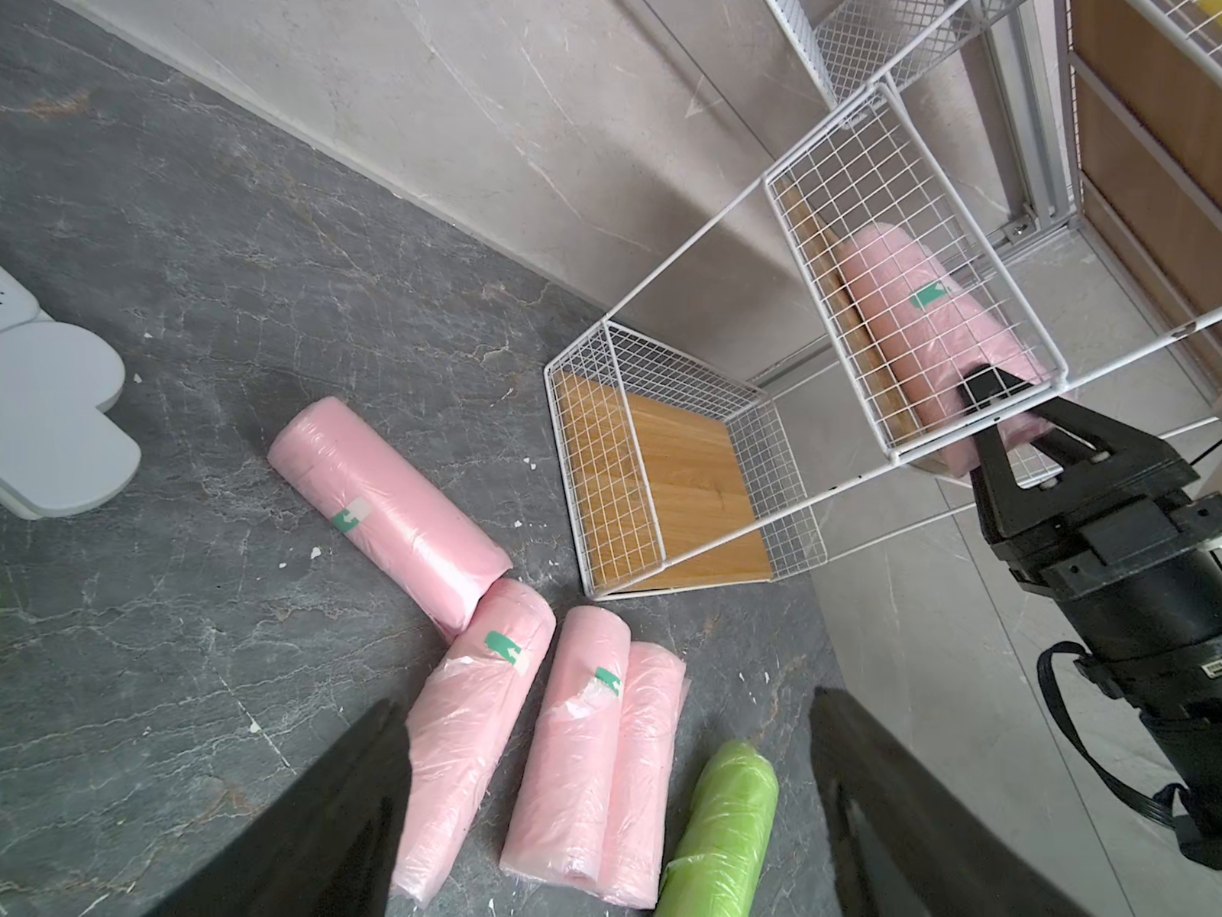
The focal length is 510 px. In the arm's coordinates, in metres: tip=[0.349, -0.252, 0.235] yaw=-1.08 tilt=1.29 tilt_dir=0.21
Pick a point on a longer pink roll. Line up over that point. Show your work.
Longer pink roll: pixel (561, 810)
Going straight down, the gripper lands at: (255, 826)
Error right in the image ≈ 0.129 m
Error up in the image ≈ 0.012 m
Image right, in the arm's axes = (cos(yaw), sin(yaw)) = (cos(-1.08), sin(-1.08)) = (0.471, -0.882)
Image up, in the arm's axes = (-sin(yaw), cos(yaw)) = (0.882, 0.471)
Move = error right × image right + error up × image up = 0.129 × (0.471, -0.882) + 0.012 × (0.882, 0.471) = (0.071, -0.108) m
Target = tip + move = (0.349, -0.252) + (0.071, -0.108) = (0.420, -0.360) m
Length of the move = √(0.071² + (-0.108)²) = 0.129 m
Lined up before moving (within 0.02 m)? 0.129 ≥ 0.02, so no
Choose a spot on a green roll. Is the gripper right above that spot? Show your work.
Green roll: pixel (709, 886)
Going straight down, the gripper lands at: (255, 826)
Error right in the image ≈ 0.248 m
Error up in the image ≈ -0.015 m
Image right, in the arm's axes = (cos(yaw), sin(yaw)) = (cos(-1.08), sin(-1.08)) = (0.471, -0.882)
Image up, in the arm's axes = (-sin(yaw), cos(yaw)) = (0.882, 0.471)
Move = error right × image right + error up × image up = 0.248 × (0.471, -0.882) + (-0.015) × (0.882, 0.471) = (0.104, -0.226) m
Target = tip + move = (0.349, -0.252) + (0.104, -0.226) = (0.453, -0.478) m
Length of the move = √(0.104² + (-0.226)²) = 0.249 m
Lined up (within 0.02 m)? 0.249 ≥ 0.02, so no
